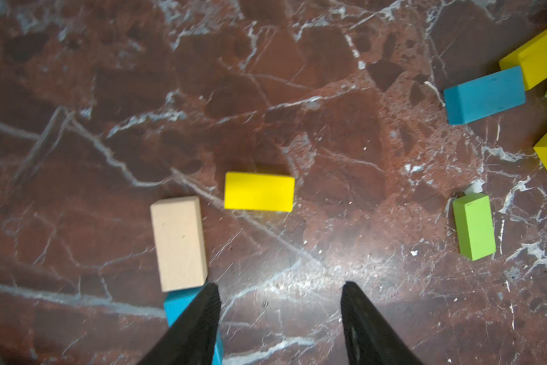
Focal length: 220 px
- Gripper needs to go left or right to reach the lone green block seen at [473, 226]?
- right
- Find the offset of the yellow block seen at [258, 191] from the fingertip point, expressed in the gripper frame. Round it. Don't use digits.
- left by two centimetres, up by zero centimetres and forward by seven centimetres
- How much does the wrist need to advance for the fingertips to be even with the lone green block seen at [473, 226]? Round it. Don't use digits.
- eight centimetres
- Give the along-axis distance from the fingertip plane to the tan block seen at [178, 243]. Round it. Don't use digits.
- five centimetres
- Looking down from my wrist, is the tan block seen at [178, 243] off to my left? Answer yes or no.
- yes
